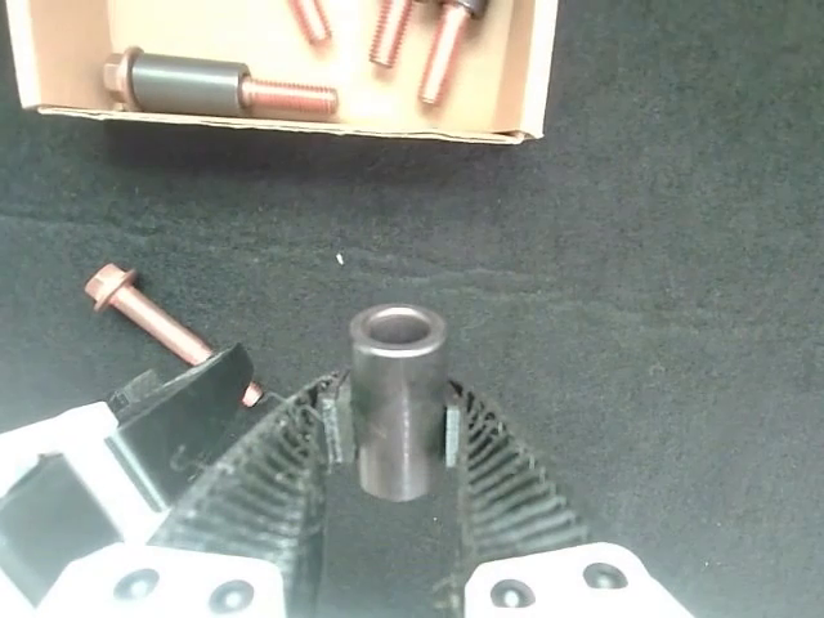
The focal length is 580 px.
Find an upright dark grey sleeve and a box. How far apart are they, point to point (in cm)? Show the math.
Upright dark grey sleeve: at (397, 379), depth: about 11.1 cm
Box: at (207, 26), depth: about 19.2 cm
Offset in the image plane: about 12.2 cm
Depth offset = 19.2 - 11.1 = 8.1 cm
Distance = sqrt(offset in the image plane^2 + depth offset^2) = sqrt(12.2^2 + 8.1^2) = 14.6 cm
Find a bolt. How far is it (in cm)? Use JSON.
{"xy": [161, 323], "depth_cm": 22.0}
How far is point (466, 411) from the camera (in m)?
0.119
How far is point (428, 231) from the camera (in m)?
0.223
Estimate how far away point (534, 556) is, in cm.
8.1
